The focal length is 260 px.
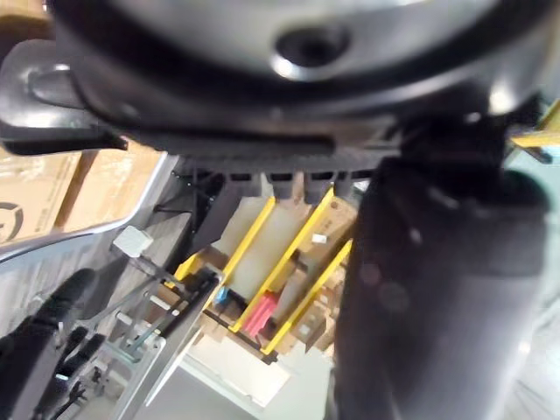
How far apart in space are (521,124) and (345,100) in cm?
3.2

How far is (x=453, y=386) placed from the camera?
0.05 m

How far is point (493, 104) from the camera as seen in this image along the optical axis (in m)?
0.04

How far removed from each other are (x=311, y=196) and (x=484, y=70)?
82mm

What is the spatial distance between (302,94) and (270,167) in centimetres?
3.3

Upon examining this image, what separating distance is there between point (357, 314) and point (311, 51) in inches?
1.98

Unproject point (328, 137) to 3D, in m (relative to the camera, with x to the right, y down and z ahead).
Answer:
(0.007, -0.017, 0.053)

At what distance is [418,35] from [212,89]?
36 millimetres

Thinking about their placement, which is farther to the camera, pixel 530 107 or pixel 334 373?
pixel 334 373

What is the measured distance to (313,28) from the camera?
4.0 cm

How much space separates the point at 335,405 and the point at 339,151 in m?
0.06

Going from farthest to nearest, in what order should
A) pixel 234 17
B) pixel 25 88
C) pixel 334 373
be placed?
1. pixel 25 88
2. pixel 334 373
3. pixel 234 17

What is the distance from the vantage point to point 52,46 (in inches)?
11.27

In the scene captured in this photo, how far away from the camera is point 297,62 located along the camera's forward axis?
0.04 metres

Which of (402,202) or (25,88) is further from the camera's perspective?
(25,88)

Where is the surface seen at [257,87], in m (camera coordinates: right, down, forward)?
(-0.006, -0.023, 0.045)

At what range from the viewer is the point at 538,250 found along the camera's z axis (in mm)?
39

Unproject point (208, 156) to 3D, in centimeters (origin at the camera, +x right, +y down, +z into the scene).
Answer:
(-2.0, -1.7, 6.4)

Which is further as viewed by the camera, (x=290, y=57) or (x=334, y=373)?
(x=334, y=373)

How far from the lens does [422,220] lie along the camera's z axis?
0.05 m

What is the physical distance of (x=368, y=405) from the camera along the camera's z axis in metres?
0.06

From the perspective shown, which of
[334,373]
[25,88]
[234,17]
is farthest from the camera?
[25,88]

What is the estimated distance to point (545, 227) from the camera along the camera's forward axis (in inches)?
1.55
